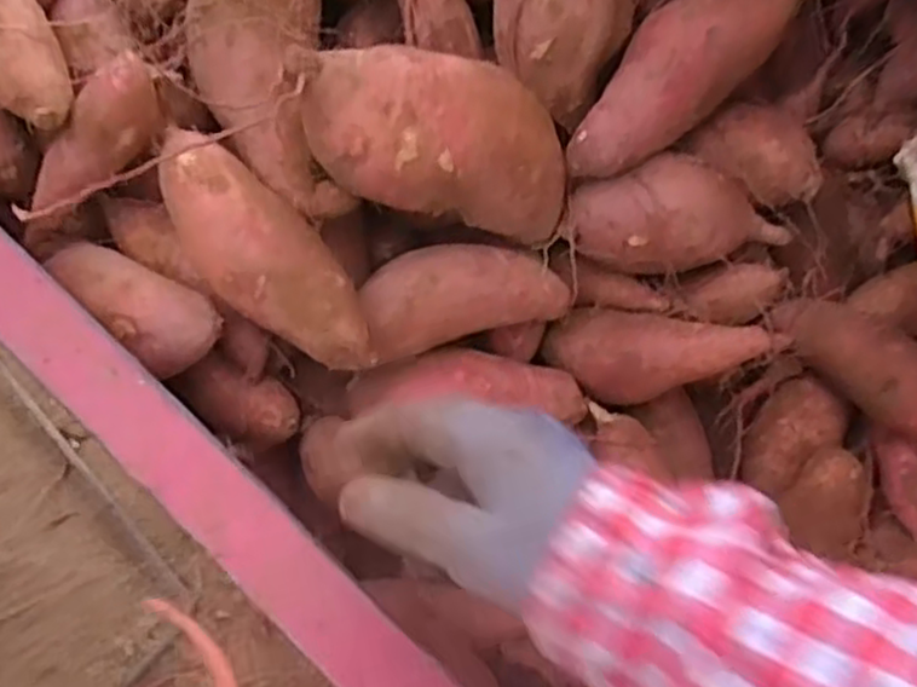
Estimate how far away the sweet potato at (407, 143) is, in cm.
47.5
